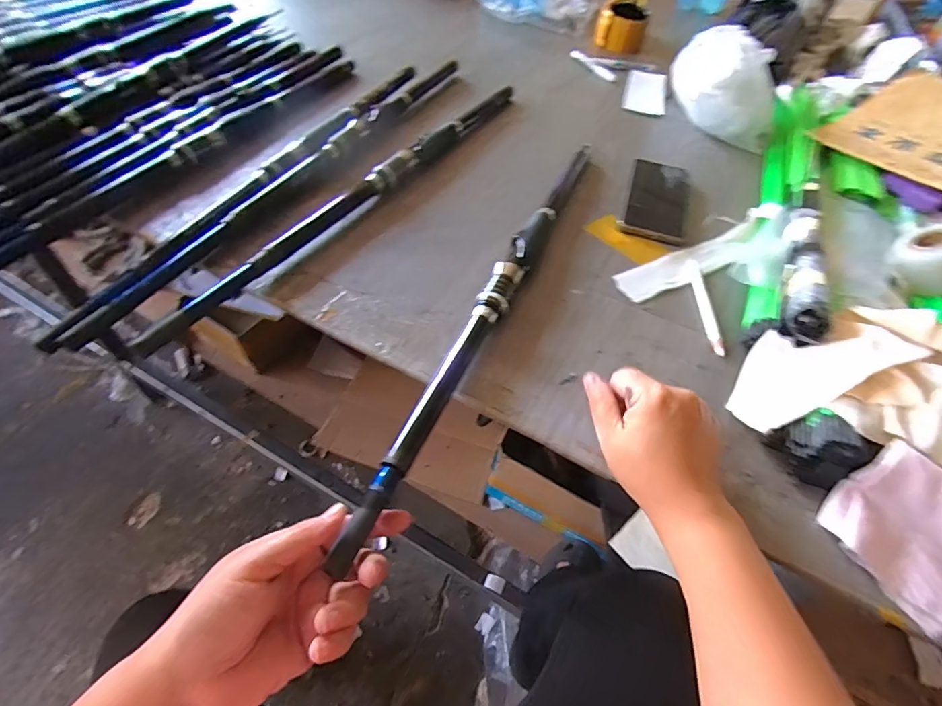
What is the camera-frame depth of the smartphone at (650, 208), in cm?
56.8
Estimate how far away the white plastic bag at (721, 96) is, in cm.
68.7
